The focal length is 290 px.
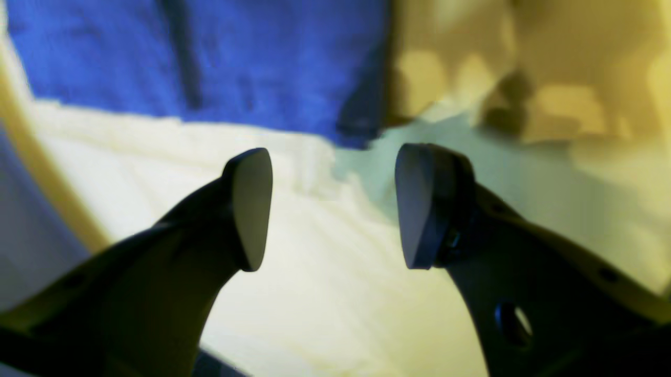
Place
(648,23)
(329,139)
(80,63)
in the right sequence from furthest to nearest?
(80,63) > (329,139) > (648,23)

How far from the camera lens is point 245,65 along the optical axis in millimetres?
153

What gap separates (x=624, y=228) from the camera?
11.4 centimetres

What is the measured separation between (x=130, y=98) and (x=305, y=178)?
0.158 meters

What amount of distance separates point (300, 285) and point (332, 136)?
14.4cm

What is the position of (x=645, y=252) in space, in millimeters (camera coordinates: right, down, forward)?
(125, 25, 115)

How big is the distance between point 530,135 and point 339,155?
0.291ft

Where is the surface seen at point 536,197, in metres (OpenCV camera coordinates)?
(0.086, 0.003, 0.125)

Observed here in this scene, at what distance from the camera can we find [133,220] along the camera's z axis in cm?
35.2

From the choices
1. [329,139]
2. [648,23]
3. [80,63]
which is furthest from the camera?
[80,63]

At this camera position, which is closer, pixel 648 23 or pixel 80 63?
pixel 648 23

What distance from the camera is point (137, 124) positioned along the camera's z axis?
0.234 metres

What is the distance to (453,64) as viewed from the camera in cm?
11.2

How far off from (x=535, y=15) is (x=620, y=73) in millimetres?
33

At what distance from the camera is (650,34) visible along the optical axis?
0.275 ft

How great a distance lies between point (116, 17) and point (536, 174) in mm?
251

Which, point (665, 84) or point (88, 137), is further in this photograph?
point (88, 137)

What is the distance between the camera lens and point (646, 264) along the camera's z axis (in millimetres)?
117

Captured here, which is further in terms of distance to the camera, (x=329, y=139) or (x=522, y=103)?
(x=329, y=139)

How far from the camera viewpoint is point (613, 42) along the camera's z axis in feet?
0.291

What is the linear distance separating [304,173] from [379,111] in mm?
64

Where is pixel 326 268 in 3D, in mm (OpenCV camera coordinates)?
(-11, 59, 216)

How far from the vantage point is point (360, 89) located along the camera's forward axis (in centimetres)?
13.3
